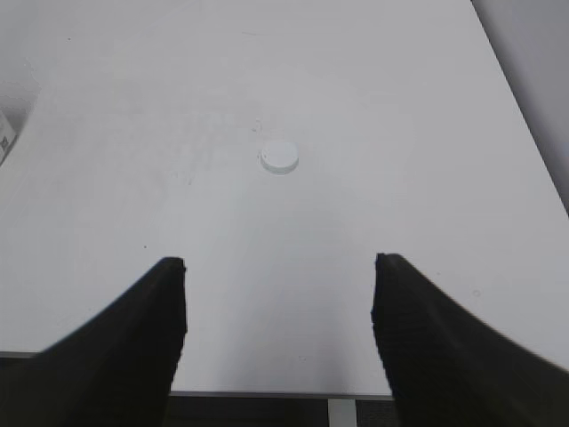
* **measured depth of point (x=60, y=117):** 44.5 cm
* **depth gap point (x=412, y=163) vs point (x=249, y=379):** 14.0 cm
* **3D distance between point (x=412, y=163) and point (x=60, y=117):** 36.3 cm
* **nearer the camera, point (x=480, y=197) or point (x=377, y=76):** point (x=480, y=197)
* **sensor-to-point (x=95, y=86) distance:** 47.7 cm
